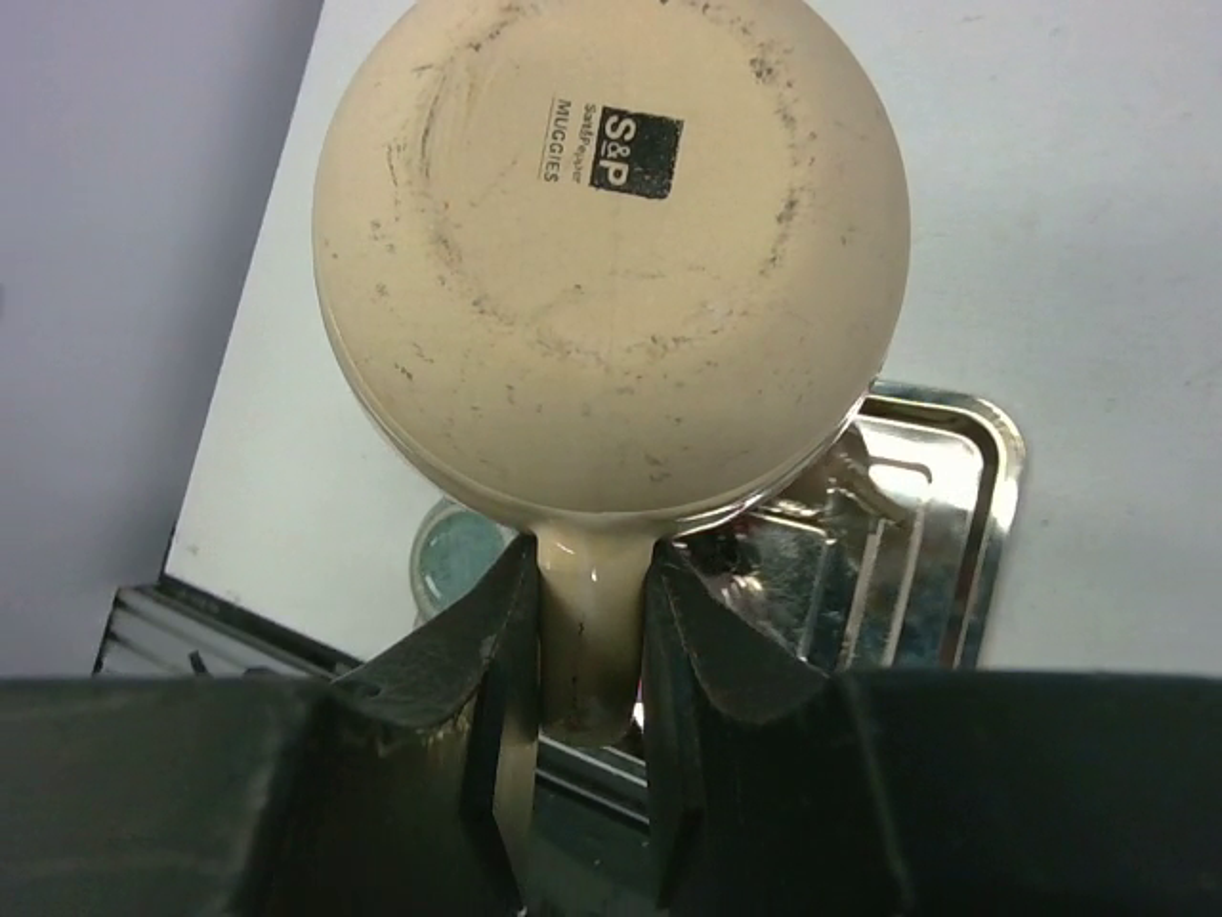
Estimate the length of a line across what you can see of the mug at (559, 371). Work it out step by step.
Physical size ≈ 7.4 cm
Edges: (344, 371), (877, 371)
Apparent size = 877 − 344 = 533 px
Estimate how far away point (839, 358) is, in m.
0.100
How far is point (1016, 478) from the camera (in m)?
0.384
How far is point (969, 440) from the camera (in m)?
0.403
